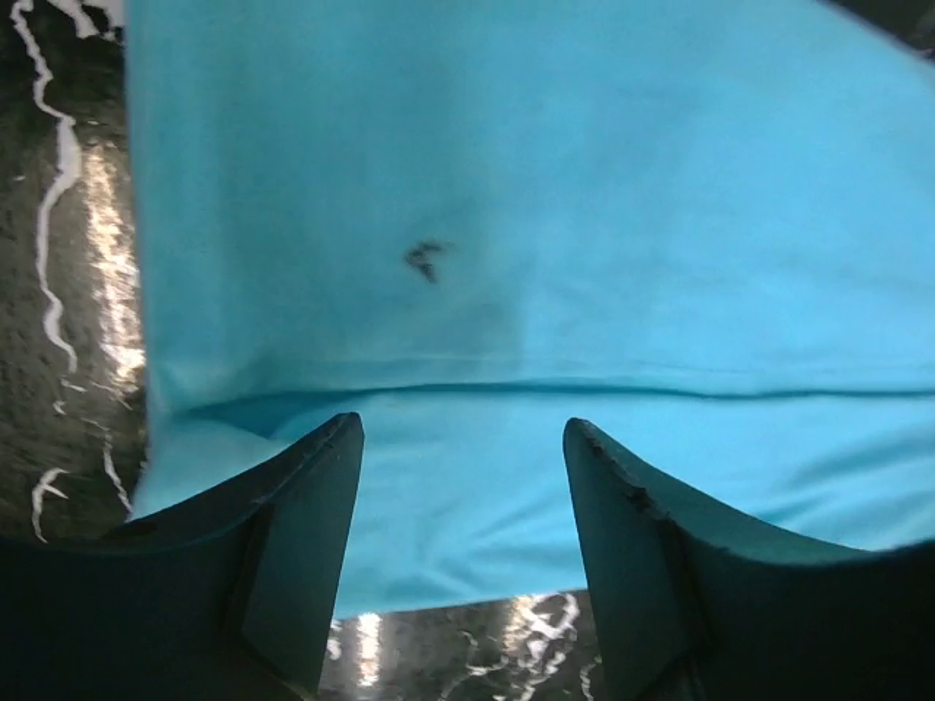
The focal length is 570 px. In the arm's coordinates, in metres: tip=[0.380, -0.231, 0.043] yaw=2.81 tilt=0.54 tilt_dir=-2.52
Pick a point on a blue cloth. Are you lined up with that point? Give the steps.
Blue cloth: pixel (663, 203)
Where the gripper would land: (431, 379)
Offset right in the picture ≈ 0.070 m
Offset up in the picture ≈ 0.051 m
Picture right, in the arm's axes = (cos(yaw), sin(yaw)) = (cos(2.81), sin(2.81)) = (-0.946, 0.326)
Picture up, in the arm's axes = (-sin(yaw), cos(yaw)) = (-0.326, -0.946)
Move = offset right * picture right + offset up * picture up = 0.070 * (-0.946, 0.326) + 0.051 * (-0.326, -0.946) = (-0.083, -0.025) m
Target = tip + move = (0.380, -0.231) + (-0.083, -0.025) = (0.297, -0.256) m
Distance to move = sqrt((-0.083)^2 + (-0.025)^2) = 0.087 m
Lined up (within 0.02 m)? 0.087 >= 0.02, so no
